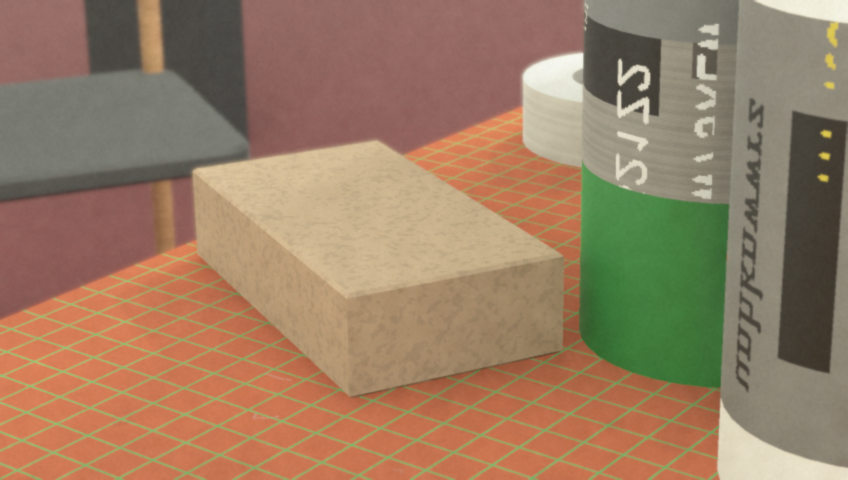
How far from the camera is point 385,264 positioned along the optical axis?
14.64 inches

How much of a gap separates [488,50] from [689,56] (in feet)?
13.42

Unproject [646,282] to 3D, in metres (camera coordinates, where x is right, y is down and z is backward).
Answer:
(0.045, 0.009, -0.366)

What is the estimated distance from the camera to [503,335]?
0.38 metres

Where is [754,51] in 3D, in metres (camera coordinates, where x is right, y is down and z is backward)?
(0.054, -0.031, -0.295)

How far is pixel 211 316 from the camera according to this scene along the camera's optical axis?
0.41 m

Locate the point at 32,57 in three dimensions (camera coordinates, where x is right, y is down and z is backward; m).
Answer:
(-0.964, -0.449, -4.410)

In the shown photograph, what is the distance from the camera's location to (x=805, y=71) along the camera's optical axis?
28.5 cm

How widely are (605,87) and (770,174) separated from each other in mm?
72

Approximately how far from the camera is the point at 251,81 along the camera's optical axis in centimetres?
417.0

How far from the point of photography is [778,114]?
0.29 m

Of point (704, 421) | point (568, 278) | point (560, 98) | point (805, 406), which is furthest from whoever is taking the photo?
point (560, 98)

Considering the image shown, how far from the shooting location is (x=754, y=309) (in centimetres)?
30.7

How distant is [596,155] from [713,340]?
0.147 feet

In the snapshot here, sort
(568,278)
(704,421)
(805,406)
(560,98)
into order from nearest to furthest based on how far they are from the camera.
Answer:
(805,406)
(704,421)
(568,278)
(560,98)

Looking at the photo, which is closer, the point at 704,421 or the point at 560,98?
the point at 704,421

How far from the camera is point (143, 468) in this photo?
338 mm

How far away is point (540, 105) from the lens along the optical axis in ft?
1.68

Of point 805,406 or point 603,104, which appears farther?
point 603,104

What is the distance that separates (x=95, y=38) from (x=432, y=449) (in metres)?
3.46

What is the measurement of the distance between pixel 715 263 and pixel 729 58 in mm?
42

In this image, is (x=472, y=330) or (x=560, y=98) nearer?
(x=472, y=330)

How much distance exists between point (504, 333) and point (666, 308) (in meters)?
0.04
